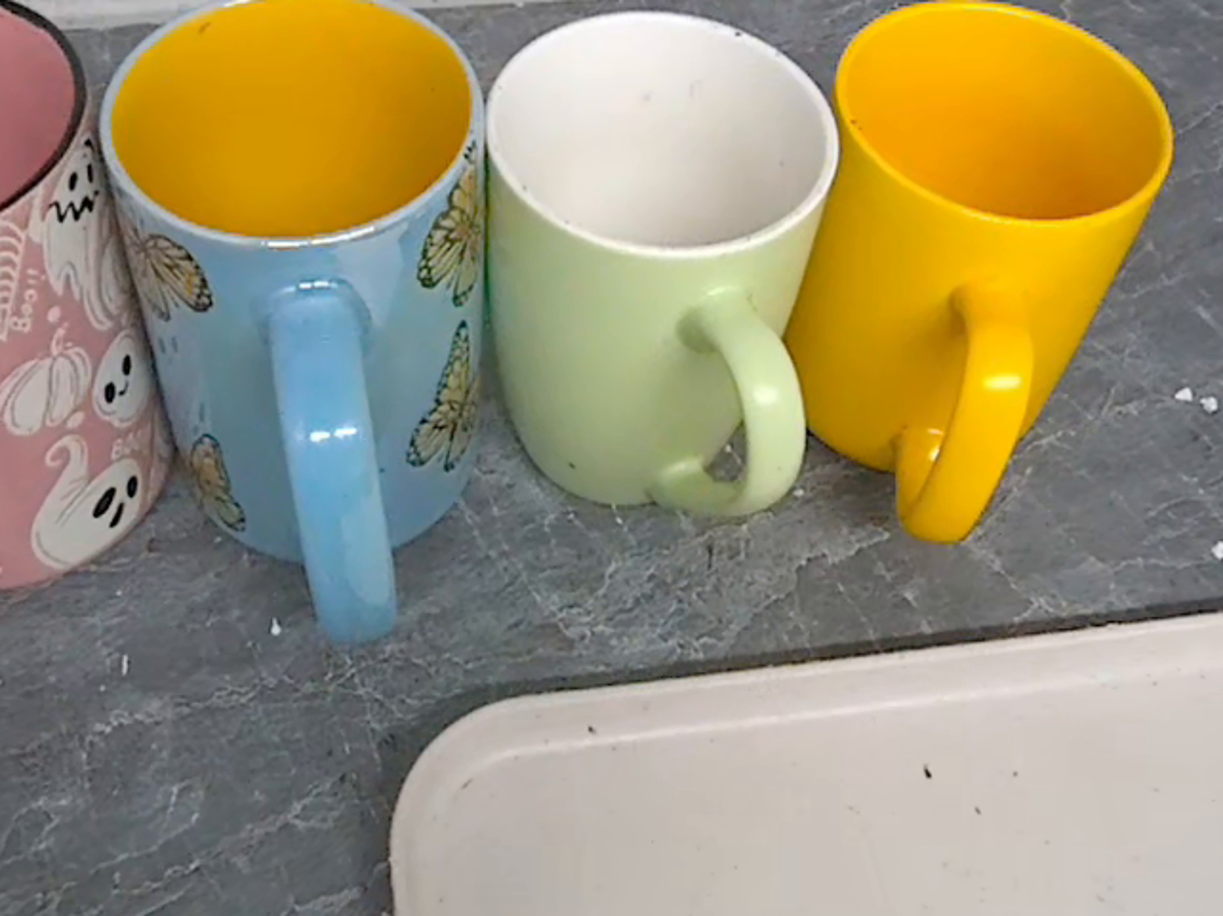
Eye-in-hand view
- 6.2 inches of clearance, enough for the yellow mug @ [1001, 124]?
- Yes.
